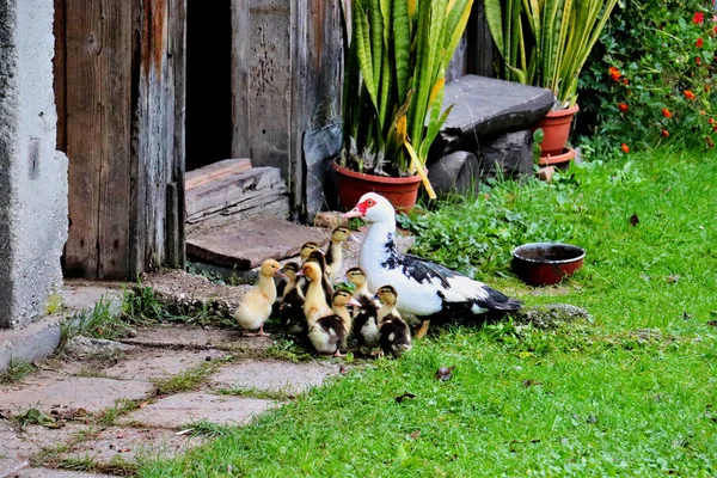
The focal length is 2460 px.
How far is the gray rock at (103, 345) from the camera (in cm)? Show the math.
Edge pixels: (64, 344), (134, 349)
Physical size ~ 32.5 cm
Size in the image = sqrt((134 - 64)**2 + (349 - 344)**2) = 70 px
Distance = focal length * physical size / size in the image = 2460 * 32.5 / 70 = 1142.1 cm
